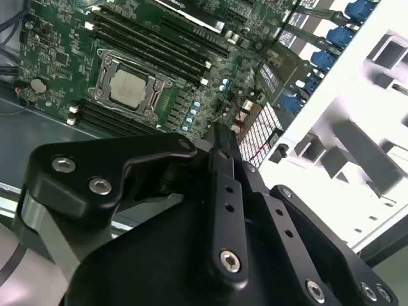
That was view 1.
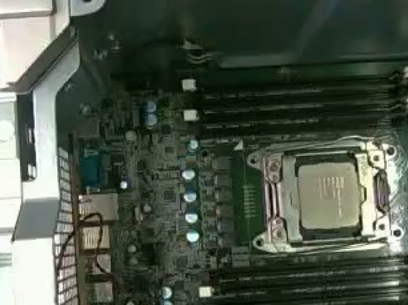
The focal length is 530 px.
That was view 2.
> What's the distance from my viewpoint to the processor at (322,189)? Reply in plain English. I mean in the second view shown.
35.2 centimeters from the camera.
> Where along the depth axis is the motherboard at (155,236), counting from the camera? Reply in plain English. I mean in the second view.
The depth is 35.0 centimeters.
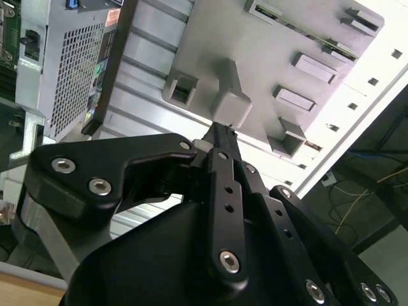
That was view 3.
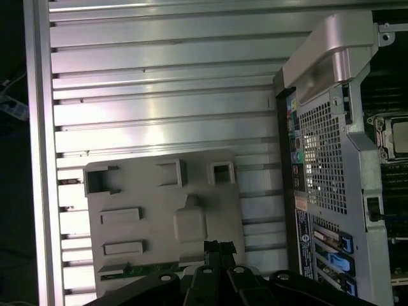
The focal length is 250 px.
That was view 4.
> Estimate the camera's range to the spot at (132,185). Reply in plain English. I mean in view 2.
Estimated at 35.5 centimeters.
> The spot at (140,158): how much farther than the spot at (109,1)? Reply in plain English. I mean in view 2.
Close to 12.3 centimeters.
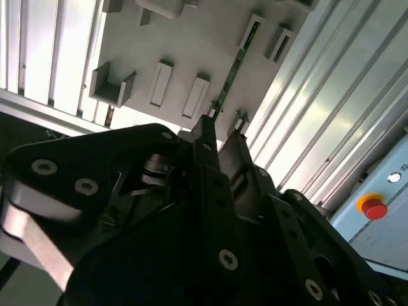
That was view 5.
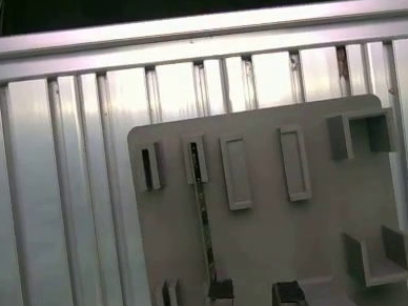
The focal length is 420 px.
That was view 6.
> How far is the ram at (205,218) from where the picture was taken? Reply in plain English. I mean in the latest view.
About 33.3 centimeters.
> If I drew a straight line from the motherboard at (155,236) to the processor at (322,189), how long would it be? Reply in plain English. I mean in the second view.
Roughly 11.5 centimeters.
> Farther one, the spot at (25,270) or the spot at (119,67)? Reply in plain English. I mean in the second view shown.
the spot at (119,67)
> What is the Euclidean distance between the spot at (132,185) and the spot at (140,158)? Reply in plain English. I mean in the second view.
I get 1.9 centimeters.
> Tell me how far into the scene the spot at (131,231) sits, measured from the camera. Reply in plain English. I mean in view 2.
Close to 35.0 centimeters.
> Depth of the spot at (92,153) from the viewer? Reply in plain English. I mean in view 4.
Around 37.1 centimeters.
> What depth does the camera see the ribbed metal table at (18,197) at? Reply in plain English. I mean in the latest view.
About 34.7 centimeters from the camera.
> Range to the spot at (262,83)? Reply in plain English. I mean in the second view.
Around 36.8 centimeters.
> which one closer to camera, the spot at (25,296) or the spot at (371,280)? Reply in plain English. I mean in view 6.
Looks like the spot at (371,280).
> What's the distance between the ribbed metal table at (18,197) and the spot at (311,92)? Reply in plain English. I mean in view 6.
Straight line: 25.5 centimeters.
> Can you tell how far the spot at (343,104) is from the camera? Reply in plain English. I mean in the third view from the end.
22.4 centimeters, roughly.
